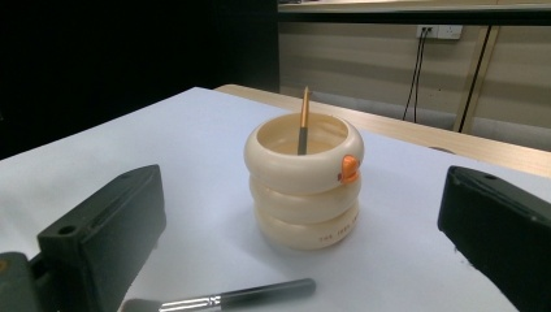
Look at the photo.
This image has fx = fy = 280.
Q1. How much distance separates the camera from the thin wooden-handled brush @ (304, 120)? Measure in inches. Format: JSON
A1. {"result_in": 10.5}

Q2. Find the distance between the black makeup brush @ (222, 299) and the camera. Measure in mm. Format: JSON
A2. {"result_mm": 217}

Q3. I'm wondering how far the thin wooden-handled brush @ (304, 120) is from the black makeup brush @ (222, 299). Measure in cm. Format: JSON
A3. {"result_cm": 16.8}

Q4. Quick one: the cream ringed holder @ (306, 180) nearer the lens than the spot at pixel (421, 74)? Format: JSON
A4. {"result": true}

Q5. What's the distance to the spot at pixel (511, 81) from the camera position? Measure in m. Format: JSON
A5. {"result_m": 1.179}

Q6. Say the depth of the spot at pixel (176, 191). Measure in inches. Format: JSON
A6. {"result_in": 13.8}

